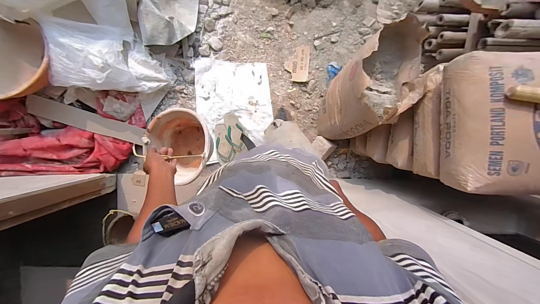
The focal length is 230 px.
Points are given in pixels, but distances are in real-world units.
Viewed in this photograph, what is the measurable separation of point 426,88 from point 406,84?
0.357 ft

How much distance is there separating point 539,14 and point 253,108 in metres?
1.182

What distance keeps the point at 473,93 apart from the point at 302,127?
83.9 cm

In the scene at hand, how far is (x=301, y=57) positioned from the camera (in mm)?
1349

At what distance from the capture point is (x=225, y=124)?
1.326 meters

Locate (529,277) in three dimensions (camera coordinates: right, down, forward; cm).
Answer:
(47.0, 22.7, 41.6)

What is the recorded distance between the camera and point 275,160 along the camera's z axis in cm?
45.2

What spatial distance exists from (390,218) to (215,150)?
0.956 m

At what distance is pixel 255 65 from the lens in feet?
4.396

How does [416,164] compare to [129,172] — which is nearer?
[416,164]

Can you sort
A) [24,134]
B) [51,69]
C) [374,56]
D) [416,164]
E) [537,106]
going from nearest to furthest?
[537,106] < [416,164] < [374,56] < [51,69] < [24,134]

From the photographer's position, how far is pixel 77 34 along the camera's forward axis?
1.022 meters

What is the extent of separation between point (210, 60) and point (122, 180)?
33.49 inches

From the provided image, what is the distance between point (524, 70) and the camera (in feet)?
1.779

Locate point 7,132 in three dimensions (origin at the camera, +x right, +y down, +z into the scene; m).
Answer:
(-1.277, -0.096, 1.115)

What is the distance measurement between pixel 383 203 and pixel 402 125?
29.7cm

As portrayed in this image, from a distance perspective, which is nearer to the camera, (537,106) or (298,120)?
(537,106)

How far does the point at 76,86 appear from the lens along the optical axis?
1.136 meters

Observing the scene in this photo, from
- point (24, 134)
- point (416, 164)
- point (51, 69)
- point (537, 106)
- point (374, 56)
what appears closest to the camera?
point (537, 106)

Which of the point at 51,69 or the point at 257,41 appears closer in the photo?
the point at 51,69

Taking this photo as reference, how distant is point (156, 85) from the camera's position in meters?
1.225

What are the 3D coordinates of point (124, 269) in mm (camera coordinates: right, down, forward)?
(-154, 124, 242)

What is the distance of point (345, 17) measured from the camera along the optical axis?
137.1 cm
